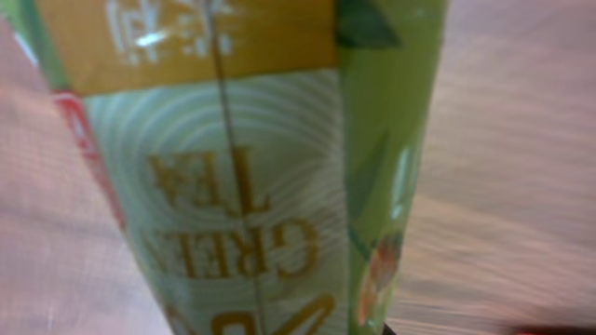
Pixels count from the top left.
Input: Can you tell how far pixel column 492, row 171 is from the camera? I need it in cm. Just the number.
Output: 17.6
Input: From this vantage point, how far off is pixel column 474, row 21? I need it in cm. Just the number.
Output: 15.0
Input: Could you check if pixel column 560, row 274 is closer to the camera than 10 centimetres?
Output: no
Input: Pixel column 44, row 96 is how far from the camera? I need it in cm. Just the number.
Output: 16.4
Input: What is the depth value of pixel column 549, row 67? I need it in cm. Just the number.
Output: 15.7
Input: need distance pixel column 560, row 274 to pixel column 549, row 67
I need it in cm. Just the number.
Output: 13.7
